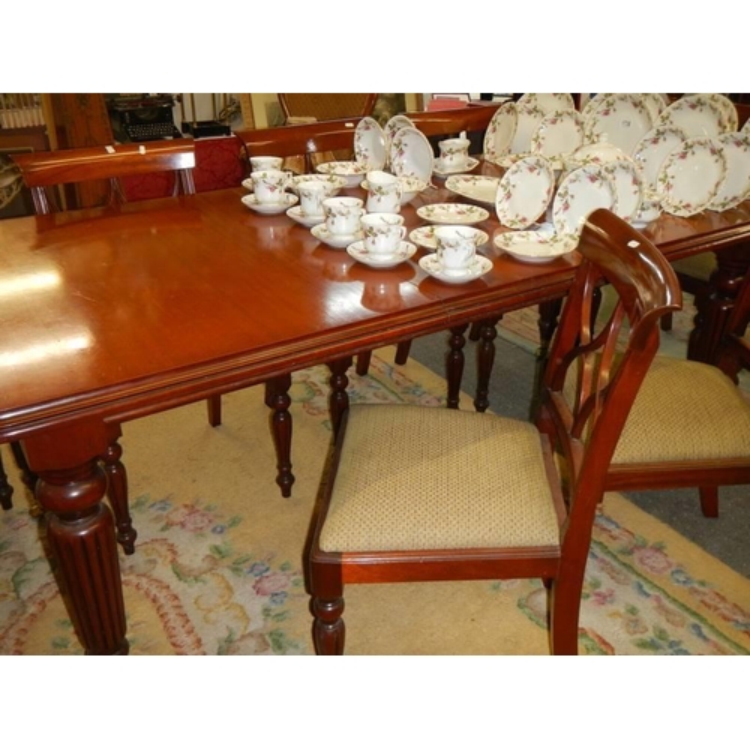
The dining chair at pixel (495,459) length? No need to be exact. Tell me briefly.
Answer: Estimated 0.9 metres.
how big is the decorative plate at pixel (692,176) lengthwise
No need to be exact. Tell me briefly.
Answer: It comes to about 0.2 metres.
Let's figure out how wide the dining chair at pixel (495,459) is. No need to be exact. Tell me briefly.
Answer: 0.4 metres wide.
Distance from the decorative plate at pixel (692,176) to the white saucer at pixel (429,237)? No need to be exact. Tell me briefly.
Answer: It comes to 0.7 metres.
